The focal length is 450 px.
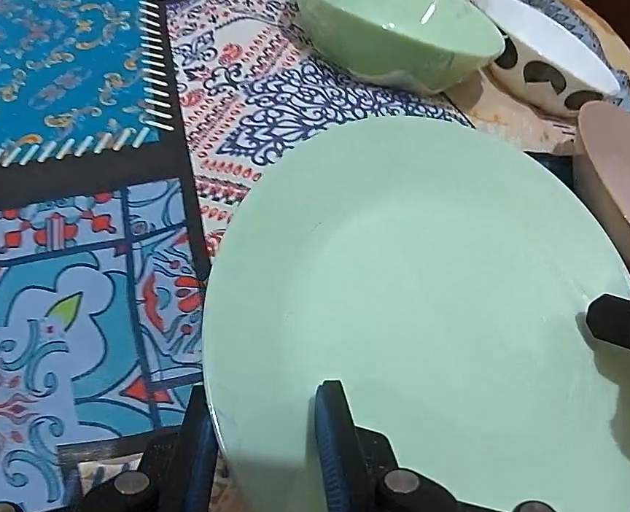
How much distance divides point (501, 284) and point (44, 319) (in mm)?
173

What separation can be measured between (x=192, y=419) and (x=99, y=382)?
0.07 m

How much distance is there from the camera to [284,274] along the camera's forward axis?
0.431 ft

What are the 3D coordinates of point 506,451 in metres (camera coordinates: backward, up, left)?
(-0.126, -0.062, -0.064)

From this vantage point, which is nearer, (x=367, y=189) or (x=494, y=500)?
(x=494, y=500)

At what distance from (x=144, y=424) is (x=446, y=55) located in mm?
216

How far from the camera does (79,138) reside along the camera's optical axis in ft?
0.64

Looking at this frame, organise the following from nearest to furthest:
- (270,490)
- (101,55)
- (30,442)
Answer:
(270,490) < (30,442) < (101,55)

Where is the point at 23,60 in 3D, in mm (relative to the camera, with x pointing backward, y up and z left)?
(-213, 124, 174)

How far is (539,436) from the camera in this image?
130 mm

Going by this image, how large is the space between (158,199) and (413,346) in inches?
4.74

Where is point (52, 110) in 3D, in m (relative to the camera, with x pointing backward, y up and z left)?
(-0.199, 0.080, 0.137)

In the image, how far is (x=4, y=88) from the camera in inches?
7.84

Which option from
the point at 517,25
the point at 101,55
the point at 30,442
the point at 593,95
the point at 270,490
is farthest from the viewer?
the point at 517,25

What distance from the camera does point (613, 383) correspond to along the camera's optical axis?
0.473ft

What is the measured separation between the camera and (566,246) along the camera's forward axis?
0.17 meters

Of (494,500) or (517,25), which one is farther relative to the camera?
(517,25)

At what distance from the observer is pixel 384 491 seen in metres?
0.07

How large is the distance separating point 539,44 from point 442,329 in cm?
32.6

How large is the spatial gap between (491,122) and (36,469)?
0.29m

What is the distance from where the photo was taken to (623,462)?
12.4 cm

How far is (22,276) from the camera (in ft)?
0.50

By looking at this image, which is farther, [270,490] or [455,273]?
[455,273]
